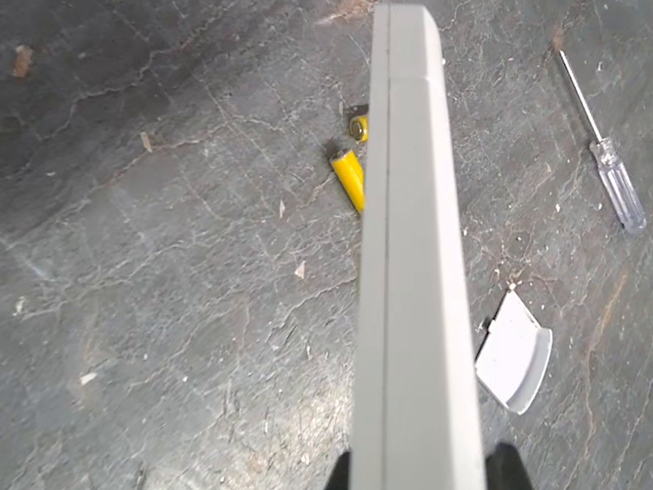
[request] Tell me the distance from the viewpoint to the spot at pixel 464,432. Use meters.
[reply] 0.071 m
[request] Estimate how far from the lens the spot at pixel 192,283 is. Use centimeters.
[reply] 20.2 cm
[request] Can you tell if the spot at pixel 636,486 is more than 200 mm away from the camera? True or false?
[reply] True
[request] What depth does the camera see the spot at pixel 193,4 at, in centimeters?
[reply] 19.8 cm
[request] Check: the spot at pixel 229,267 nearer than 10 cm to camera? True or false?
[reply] False
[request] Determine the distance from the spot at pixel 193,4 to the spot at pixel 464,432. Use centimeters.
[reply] 17.6 cm
